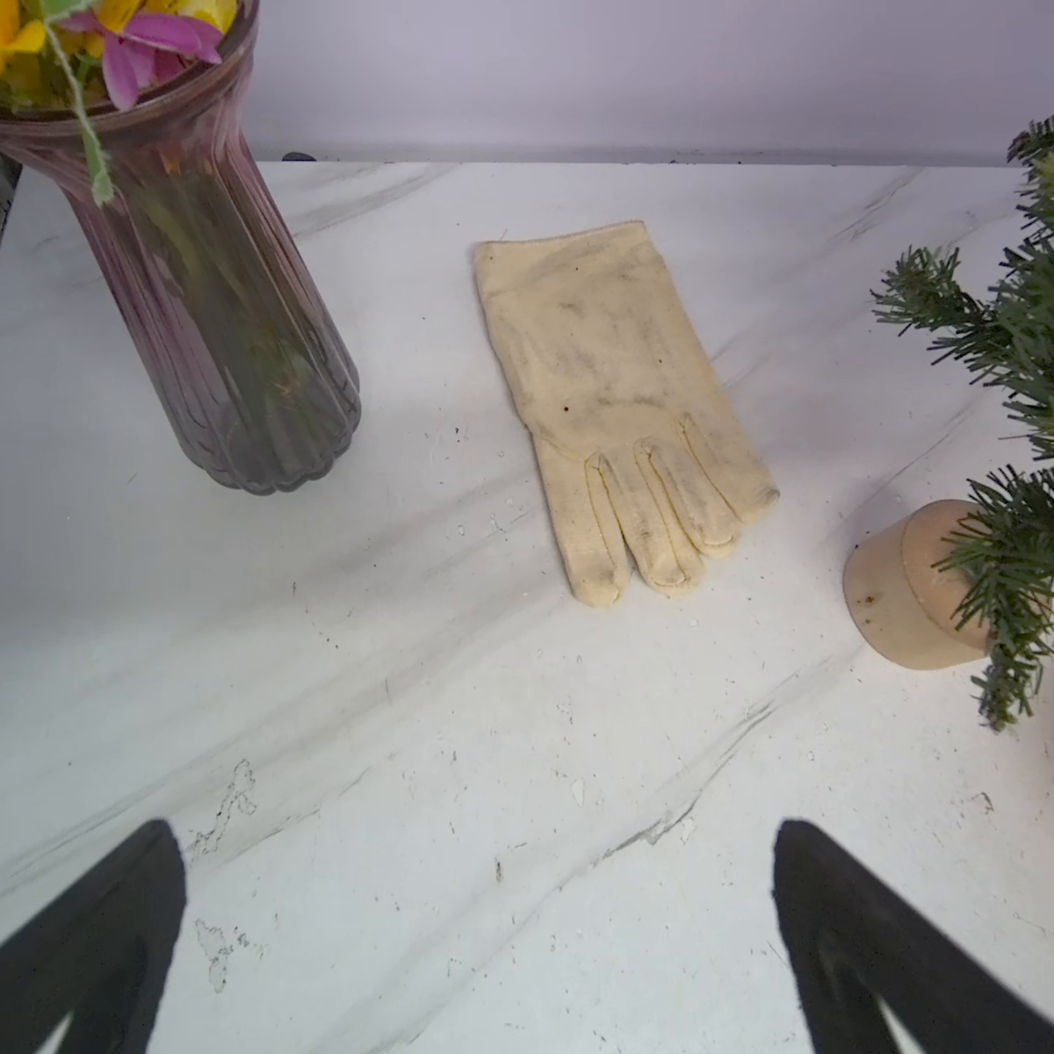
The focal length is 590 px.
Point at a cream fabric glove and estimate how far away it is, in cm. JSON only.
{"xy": [654, 477], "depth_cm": 35.5}
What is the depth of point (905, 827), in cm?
30.0
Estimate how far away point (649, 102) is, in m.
0.46
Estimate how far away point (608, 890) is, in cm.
28.1
